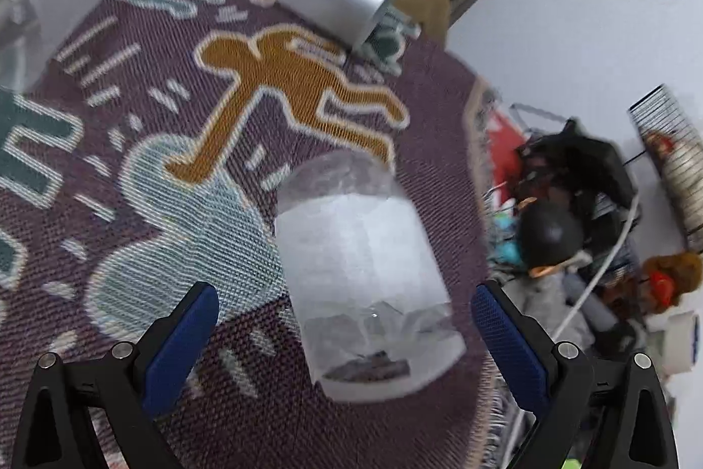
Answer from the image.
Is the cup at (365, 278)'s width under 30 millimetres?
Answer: No
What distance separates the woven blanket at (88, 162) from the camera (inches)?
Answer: Approximately 4.9 inches
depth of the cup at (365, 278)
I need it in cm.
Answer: Approximately 11.0 centimetres
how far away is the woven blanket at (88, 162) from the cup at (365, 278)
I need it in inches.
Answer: Approximately 6.0 inches
